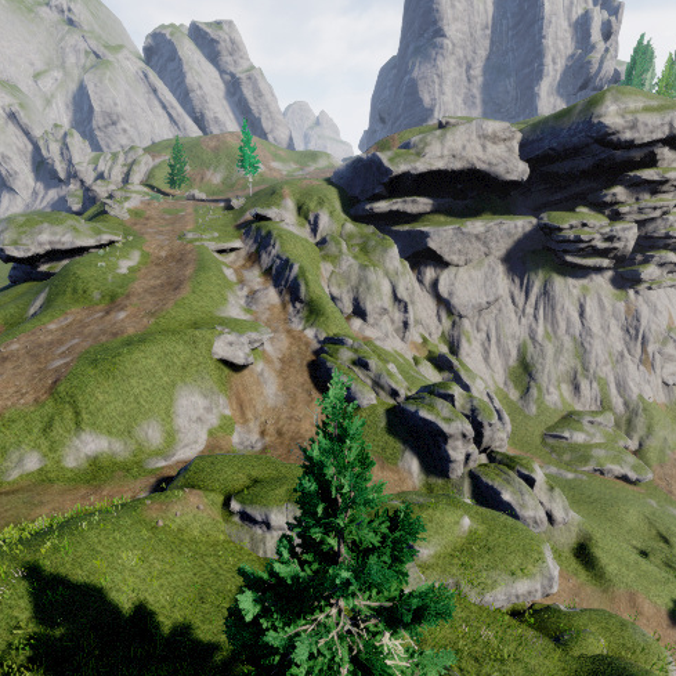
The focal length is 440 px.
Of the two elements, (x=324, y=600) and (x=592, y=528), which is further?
(x=592, y=528)

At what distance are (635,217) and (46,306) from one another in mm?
74653

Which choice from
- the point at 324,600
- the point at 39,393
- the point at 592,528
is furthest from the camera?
the point at 592,528

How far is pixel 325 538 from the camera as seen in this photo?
30.3 ft

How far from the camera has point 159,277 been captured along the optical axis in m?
44.6

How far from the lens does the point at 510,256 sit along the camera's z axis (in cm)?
6763

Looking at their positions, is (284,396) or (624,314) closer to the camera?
(284,396)

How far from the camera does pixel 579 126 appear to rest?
63538 mm

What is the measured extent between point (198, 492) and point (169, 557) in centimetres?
392

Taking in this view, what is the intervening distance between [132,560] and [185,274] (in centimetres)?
3198

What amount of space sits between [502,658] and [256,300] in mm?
37141

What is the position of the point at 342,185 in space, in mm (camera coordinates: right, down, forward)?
(234, -23533, 70951)

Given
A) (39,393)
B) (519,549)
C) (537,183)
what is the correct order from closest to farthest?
1. (519,549)
2. (39,393)
3. (537,183)

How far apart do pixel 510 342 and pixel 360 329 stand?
24.6 metres

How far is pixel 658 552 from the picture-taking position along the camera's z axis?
140 ft

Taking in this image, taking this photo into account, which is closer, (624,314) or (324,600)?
(324,600)

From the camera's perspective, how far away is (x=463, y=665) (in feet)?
49.6

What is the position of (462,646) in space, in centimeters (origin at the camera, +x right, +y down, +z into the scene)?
(443, 1118, 1586)

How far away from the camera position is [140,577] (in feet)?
54.9

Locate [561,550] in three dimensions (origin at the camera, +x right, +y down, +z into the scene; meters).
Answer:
(14.93, 14.45, 30.62)

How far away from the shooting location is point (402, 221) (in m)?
68.9

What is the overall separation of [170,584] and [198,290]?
95.4 feet

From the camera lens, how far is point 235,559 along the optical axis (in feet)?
64.9
